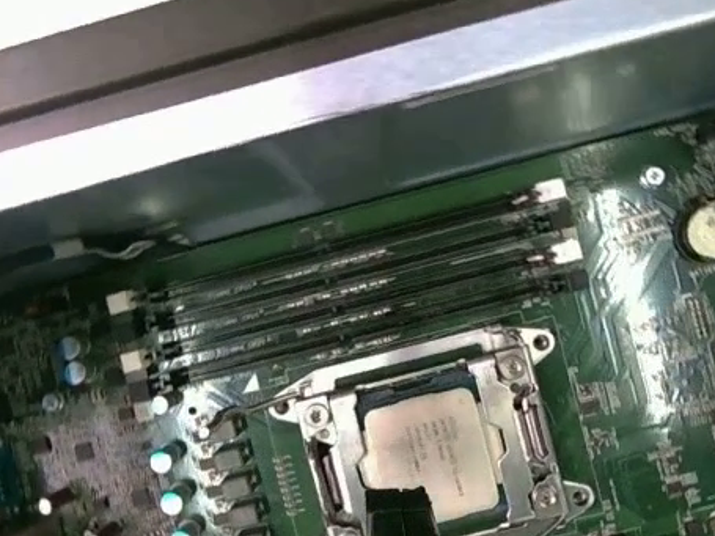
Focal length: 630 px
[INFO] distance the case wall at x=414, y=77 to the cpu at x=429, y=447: 16.3 centimetres
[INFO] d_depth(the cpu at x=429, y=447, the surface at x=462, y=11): 14.0 centimetres
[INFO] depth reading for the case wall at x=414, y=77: 7.2 centimetres
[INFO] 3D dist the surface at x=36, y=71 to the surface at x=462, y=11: 5.0 centimetres
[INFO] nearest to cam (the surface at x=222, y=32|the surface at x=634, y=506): the surface at x=222, y=32
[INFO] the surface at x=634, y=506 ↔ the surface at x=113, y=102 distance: 21.5 centimetres
